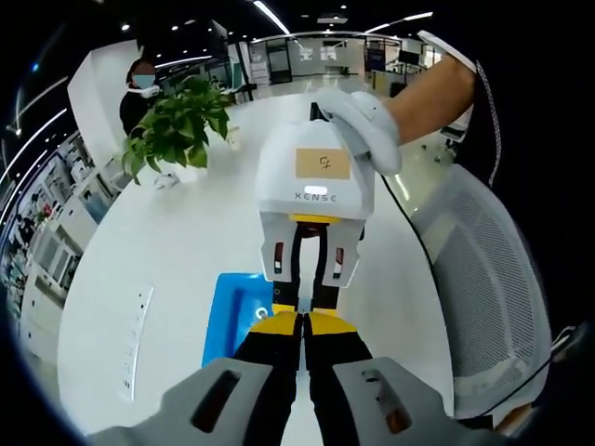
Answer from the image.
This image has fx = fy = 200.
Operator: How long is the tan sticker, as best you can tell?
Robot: 2.5 cm.
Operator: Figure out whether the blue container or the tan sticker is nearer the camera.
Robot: The tan sticker.
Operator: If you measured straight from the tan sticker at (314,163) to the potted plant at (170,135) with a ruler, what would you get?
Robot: 52.8 cm.
